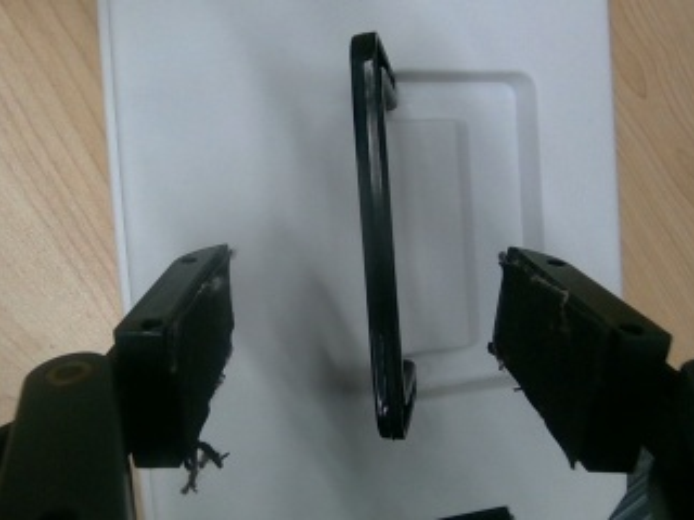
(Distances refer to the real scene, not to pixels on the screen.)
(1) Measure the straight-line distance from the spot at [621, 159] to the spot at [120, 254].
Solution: Roughly 8.3 inches.
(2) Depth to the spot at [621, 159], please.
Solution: Roughly 8.4 inches.
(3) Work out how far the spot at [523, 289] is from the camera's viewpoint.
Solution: 3.8 inches.
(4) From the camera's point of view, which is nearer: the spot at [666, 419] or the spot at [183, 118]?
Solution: Going with the spot at [666, 419].
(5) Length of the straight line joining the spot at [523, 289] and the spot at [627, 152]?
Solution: Estimated: 6.1 inches.
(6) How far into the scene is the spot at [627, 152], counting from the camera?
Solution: 8.4 inches from the camera.
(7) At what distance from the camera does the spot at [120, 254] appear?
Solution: I'd say 6.3 inches.
